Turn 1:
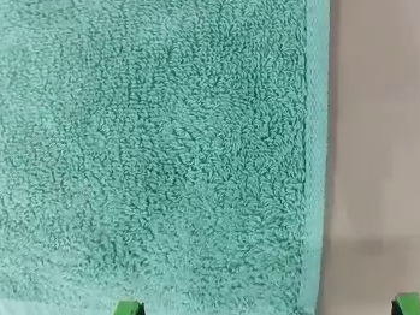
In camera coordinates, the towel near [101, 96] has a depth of 16 centimetres.
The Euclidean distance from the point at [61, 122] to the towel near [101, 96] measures 2 centimetres.
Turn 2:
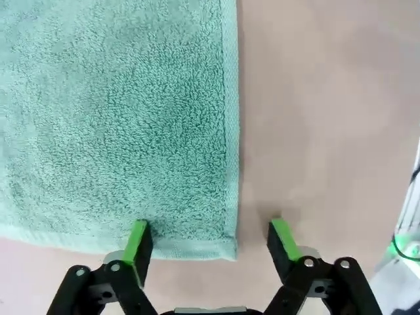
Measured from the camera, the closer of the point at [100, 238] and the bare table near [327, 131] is the bare table near [327, 131].
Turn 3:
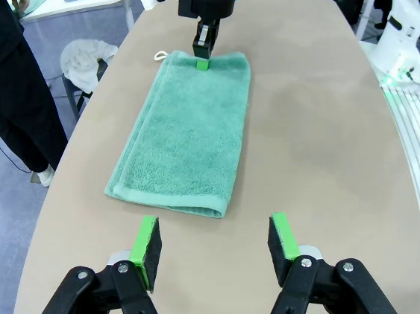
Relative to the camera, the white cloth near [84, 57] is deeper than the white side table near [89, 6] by 45 centimetres.
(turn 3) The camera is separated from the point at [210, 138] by 42 centimetres.
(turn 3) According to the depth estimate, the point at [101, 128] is 44 centimetres from the camera.
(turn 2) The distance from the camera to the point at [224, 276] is 16 centimetres.
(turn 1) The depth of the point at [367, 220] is 15 centimetres.
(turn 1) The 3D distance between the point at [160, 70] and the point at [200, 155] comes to 3 centimetres.
